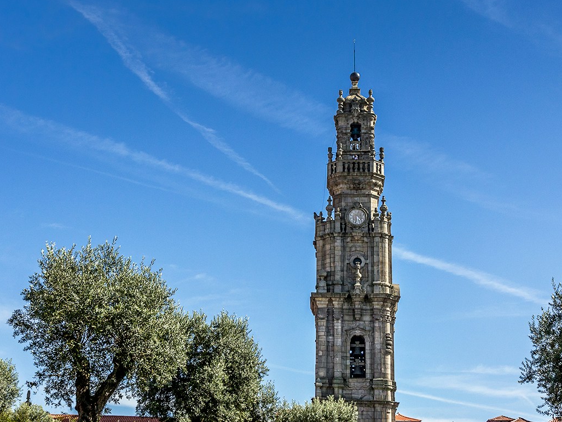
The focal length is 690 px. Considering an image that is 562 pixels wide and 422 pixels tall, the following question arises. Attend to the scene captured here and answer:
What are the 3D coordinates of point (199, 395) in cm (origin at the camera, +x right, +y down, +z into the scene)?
(-515, 1166, 4345)

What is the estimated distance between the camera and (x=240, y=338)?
47.5m

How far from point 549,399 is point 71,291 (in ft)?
82.9

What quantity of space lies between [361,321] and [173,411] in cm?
3578

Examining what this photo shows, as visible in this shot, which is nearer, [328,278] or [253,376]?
[253,376]

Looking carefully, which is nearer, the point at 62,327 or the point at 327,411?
the point at 62,327

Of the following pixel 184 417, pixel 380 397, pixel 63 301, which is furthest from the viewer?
pixel 380 397

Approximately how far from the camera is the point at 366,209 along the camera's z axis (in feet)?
264

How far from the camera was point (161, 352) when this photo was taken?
111 feet

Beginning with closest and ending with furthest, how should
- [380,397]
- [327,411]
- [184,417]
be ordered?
[184,417] → [327,411] → [380,397]

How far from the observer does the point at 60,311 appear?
31.4 meters

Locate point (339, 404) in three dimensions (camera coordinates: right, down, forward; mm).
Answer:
(5218, 17451, 63010)

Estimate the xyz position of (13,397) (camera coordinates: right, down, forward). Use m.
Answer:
(-22.40, 15.63, 56.35)

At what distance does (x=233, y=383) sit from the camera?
152 feet

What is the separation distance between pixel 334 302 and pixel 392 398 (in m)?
11.7

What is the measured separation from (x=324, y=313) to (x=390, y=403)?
453 inches

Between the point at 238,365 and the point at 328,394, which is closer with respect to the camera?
the point at 238,365

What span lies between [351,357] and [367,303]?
608cm

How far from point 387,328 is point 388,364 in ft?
12.5

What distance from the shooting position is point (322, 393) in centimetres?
7281

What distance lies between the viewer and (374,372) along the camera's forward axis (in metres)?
74.2

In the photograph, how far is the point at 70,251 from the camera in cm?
3352

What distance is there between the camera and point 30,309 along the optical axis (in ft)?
106
